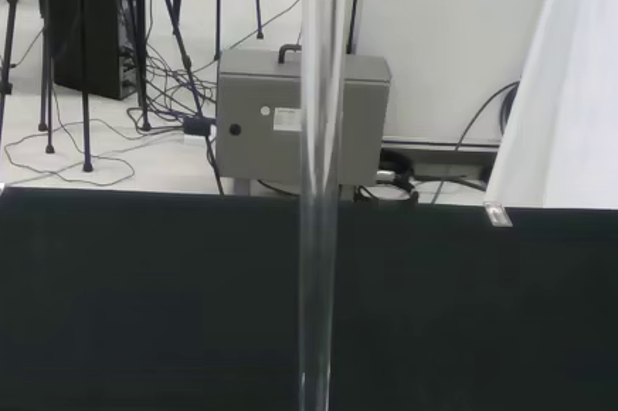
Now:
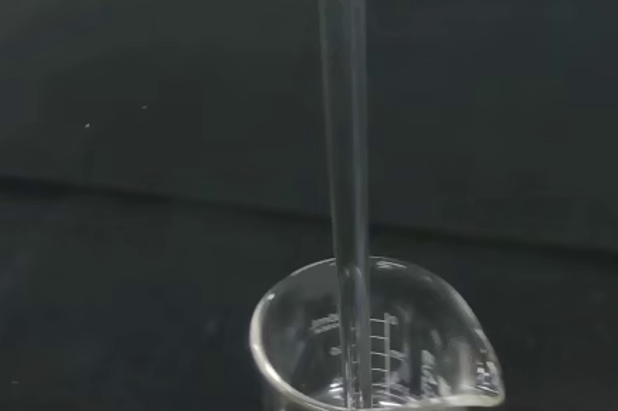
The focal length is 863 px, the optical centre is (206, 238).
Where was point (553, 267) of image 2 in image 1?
out of view
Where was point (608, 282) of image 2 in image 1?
out of view
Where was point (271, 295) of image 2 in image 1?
out of view
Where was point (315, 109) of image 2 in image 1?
out of view
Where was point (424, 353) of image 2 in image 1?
out of view
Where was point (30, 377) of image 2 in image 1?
out of view
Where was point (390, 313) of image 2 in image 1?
out of view
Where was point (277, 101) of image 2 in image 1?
out of view
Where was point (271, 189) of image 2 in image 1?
out of view
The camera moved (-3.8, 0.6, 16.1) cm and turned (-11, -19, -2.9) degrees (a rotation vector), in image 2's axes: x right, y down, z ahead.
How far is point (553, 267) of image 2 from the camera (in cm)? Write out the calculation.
Same point in image 1: out of view, so can't triangulate
Depth ≈ 41.3 cm
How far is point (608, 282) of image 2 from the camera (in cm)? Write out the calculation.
Same point in image 1: out of view, so can't triangulate
Depth ≈ 40.1 cm
